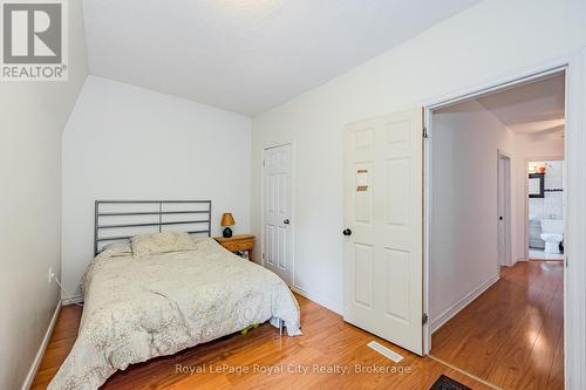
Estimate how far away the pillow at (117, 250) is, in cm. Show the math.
Edge pixels: (99, 253), (131, 250)
Physical span ≈ 37.1 cm
Apparent span = √((131 − 99)² + (253 − 250)²) = 32 px
Focal length ≈ 260 px
Distance = focal length × physical span ÷ apparent span = 260 × 37.1 ÷ 32 = 301.4 cm
